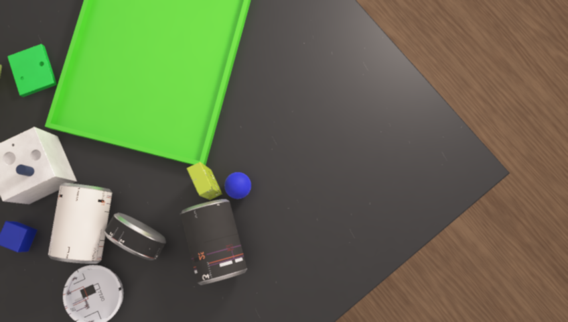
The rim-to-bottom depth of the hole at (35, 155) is 0.006 m.
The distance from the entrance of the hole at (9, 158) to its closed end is 0.006 m.
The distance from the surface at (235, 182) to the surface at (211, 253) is 0.111 m.
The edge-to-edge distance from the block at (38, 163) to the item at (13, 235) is 0.031 m.
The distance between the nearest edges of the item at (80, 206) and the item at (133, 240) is 0.004 m.
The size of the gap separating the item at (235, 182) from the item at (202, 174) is 0.008 m.
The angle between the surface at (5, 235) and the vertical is 90°.
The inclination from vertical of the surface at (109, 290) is 90°.
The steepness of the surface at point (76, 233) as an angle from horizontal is 16°.
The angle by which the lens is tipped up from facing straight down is 8°.
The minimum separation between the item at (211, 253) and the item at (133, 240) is 0.031 m.
